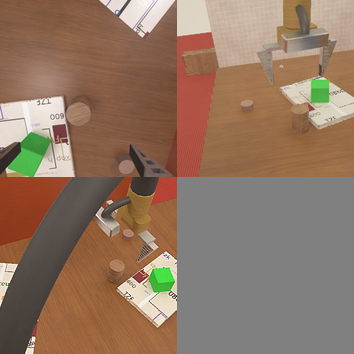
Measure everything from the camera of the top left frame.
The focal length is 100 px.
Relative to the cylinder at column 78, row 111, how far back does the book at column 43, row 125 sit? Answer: around 41 mm
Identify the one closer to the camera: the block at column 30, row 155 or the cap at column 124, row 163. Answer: the block
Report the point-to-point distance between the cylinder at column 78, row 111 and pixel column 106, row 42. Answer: around 132 mm
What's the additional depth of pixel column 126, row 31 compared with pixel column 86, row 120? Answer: around 35 mm
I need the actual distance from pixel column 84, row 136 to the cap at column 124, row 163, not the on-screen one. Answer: around 95 mm
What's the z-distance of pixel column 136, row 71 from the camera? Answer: around 200 mm
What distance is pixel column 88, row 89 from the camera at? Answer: around 202 mm
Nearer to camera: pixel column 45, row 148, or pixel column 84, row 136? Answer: pixel column 45, row 148
